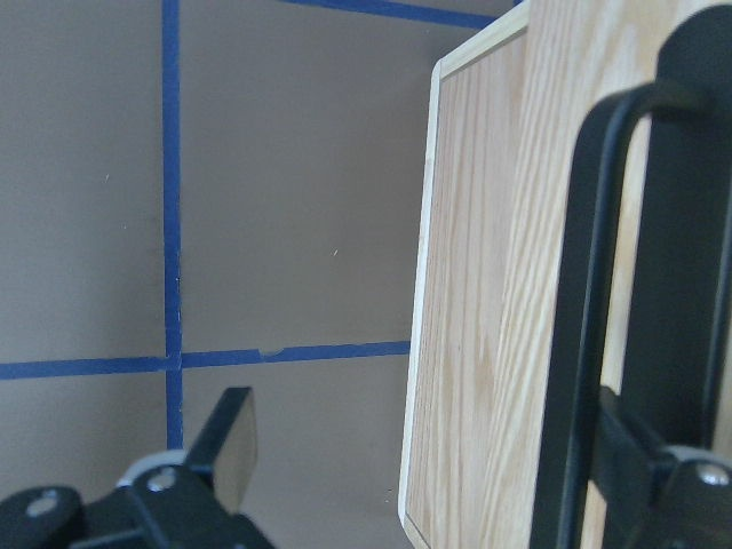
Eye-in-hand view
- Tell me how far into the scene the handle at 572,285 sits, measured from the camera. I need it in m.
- 0.133 metres
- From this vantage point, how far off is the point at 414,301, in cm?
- 39.0 centimetres
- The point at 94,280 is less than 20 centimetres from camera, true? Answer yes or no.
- no
